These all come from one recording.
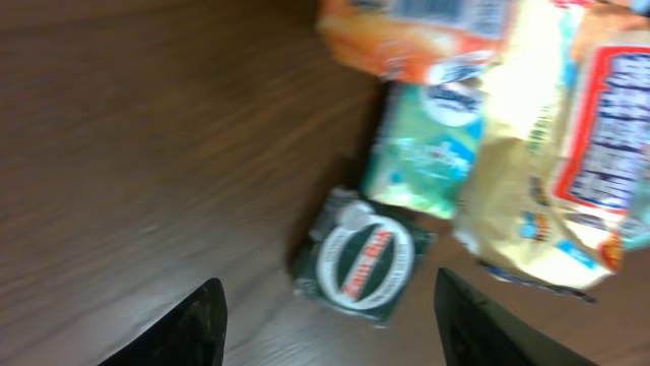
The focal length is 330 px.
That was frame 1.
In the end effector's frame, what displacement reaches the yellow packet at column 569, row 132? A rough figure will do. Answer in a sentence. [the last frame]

The move is 126 mm right, 25 mm up and 91 mm forward.

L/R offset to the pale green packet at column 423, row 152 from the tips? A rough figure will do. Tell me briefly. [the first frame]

About 54 mm right, I think.

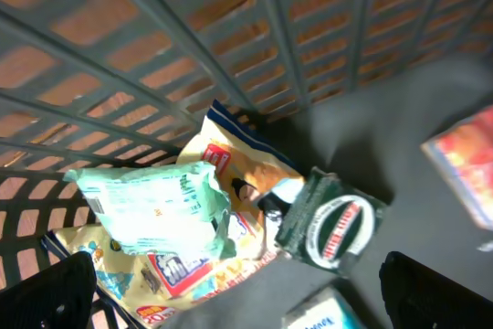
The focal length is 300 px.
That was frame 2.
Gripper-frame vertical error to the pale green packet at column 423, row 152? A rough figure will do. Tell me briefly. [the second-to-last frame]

Should be 12 mm up.

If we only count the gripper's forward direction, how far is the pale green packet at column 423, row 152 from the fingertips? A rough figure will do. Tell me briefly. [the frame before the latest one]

Around 94 mm forward.

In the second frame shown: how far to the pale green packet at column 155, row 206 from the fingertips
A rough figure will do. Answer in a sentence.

The fingertips are 98 mm from the pale green packet at column 155, row 206.

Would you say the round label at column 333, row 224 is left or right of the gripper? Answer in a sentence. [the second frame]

I'd say right.

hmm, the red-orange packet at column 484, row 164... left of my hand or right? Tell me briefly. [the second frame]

right

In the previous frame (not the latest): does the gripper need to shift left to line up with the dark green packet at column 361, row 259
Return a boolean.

False

